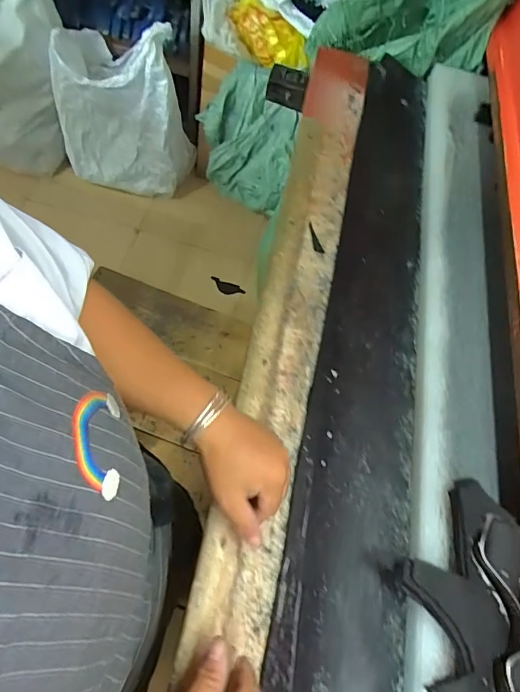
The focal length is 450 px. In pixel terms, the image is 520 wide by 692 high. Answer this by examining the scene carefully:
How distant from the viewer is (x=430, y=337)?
64.0 centimetres

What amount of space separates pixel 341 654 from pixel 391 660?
2.08 inches

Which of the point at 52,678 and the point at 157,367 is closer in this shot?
the point at 52,678

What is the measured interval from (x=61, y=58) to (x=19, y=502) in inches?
62.30

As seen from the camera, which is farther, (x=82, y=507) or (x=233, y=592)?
(x=233, y=592)

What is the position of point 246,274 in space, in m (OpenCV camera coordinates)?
(-0.052, -0.279, 1.736)

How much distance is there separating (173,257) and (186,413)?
1452mm

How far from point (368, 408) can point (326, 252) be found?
238mm

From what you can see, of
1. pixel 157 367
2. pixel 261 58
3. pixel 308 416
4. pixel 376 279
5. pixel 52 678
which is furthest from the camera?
pixel 261 58

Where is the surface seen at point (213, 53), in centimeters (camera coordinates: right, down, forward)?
(-14.3, -90.5, 138.1)

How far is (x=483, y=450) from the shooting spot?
1.842ft

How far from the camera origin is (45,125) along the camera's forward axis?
154.3cm

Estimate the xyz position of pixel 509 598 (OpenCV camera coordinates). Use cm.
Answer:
(23.9, 24.2, 42.8)

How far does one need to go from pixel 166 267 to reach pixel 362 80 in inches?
43.90

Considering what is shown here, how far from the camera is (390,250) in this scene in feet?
2.313

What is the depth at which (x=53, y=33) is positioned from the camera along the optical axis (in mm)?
1323

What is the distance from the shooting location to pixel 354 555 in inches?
19.37

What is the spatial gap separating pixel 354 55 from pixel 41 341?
0.896 metres

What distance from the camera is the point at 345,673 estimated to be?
439 mm

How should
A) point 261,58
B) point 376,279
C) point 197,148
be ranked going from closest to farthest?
point 376,279, point 261,58, point 197,148

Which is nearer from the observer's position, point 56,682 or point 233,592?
point 56,682

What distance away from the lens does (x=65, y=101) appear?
1.497 m

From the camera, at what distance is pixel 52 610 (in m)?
0.210
